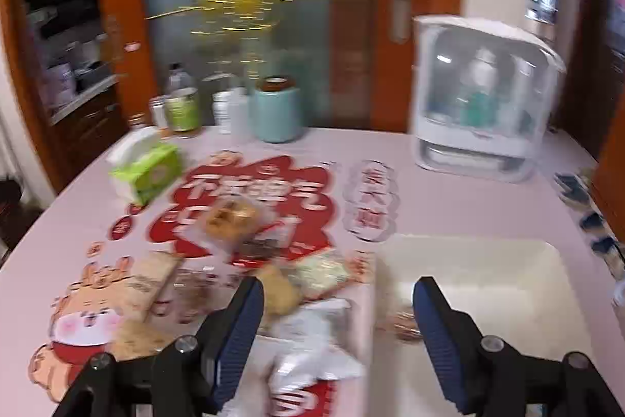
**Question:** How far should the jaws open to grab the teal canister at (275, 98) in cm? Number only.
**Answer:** 11.1

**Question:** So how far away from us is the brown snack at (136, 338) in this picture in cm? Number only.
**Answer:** 29.1

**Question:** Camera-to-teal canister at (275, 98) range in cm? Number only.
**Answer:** 62.3

